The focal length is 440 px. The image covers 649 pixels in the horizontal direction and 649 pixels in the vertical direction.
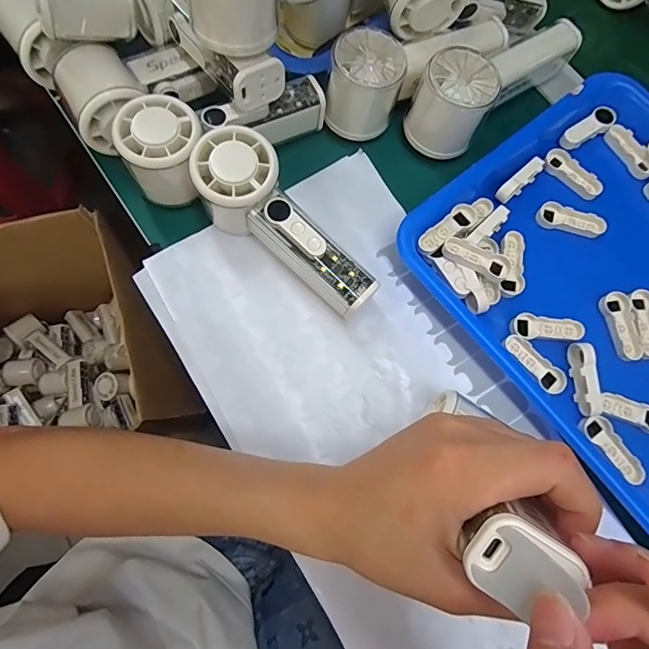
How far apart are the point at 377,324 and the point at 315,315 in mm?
46

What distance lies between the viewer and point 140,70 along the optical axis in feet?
1.086

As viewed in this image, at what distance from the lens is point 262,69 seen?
295mm

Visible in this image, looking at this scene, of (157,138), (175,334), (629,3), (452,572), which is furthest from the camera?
(629,3)

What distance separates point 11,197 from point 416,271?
113.2 centimetres

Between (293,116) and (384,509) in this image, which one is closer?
(384,509)

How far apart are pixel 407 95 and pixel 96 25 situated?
0.241 metres

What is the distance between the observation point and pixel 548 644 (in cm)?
13.4

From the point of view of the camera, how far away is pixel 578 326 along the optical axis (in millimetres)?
321

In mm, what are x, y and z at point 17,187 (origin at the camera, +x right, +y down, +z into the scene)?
(-728, -326, 1045)

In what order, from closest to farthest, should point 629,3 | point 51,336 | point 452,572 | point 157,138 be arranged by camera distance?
point 452,572 < point 157,138 < point 629,3 < point 51,336

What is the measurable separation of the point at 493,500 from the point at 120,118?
1.027 feet

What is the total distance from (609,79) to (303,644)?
1.729 ft

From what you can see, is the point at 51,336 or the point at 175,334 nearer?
the point at 175,334

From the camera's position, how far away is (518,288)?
33.2cm

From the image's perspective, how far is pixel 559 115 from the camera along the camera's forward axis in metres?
0.349

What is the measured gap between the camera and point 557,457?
16.1 cm

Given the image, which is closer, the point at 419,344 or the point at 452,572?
the point at 452,572

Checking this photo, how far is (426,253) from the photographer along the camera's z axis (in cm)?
32.5

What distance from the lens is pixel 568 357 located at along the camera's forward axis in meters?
0.319

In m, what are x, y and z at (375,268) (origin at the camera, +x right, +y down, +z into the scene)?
(0.039, -0.043, 0.336)

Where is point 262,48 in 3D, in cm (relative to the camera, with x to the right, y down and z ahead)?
(-4.1, -18.5, 29.5)

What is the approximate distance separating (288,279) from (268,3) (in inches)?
6.94
